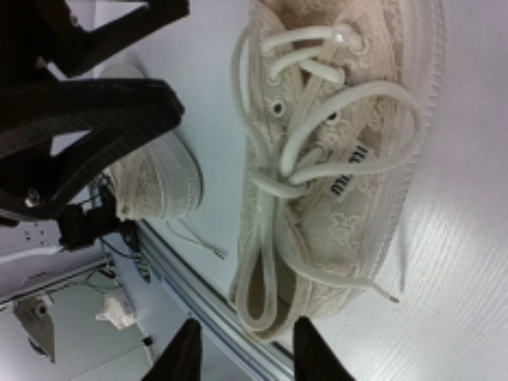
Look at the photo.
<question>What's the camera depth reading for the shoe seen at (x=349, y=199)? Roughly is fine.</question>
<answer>0.10 m</answer>
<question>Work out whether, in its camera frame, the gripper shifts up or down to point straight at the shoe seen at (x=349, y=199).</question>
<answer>up</answer>
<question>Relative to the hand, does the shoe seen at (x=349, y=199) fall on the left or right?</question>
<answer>right</answer>
